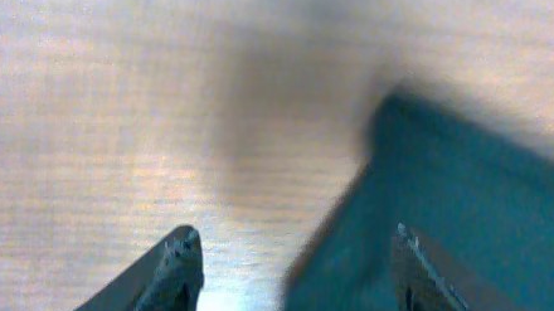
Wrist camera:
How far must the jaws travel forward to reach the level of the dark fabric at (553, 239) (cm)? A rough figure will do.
7 cm
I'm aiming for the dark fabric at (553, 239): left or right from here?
right
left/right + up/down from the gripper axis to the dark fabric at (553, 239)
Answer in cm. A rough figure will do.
12 cm to the right and 6 cm down
